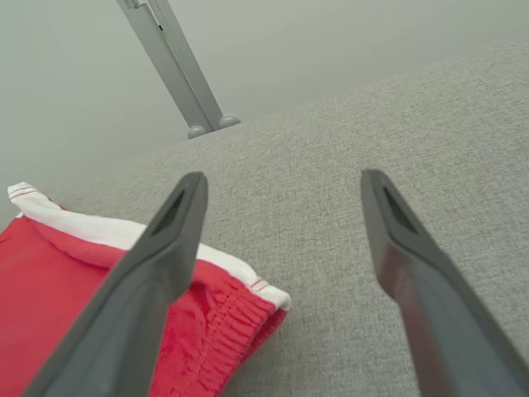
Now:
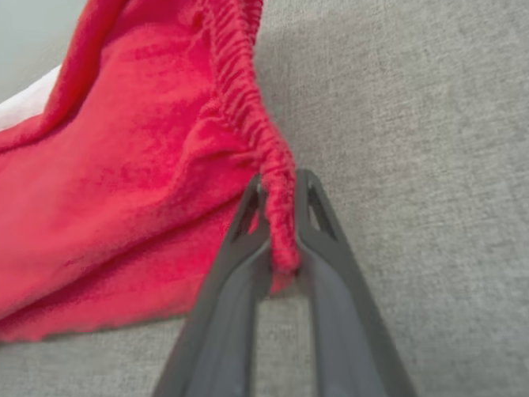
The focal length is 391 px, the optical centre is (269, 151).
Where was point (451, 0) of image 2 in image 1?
[302, 288]
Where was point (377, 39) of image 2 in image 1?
hidden
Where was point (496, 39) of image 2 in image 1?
[322, 332]
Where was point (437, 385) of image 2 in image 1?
out of view
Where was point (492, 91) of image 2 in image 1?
[313, 379]
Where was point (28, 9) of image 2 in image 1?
out of view
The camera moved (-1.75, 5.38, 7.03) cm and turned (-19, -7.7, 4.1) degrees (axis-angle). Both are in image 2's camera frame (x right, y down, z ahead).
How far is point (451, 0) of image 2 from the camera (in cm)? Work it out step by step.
In image 1: (302, 288)
Lens distortion: small
Without the rotation = (302, 288) rotated by (19, 7.7, -4.1) degrees = (358, 150)
Disparity in y = 150 - 0 = 150 px
Pixels from centre = 150 - 151 = -1 px
Depth = (focal length · move down - pixels from centre · move ahead) / disparity = (391 · 5.38 - (-1) · 7.03) / 150 = (2103.58 - (-7.03)) / 150 = 2110.61 / 150 = 14.1 cm
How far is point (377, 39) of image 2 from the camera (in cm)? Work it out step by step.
In image 1: hidden, so can't triangulate
Depth ≈ 14.6 cm
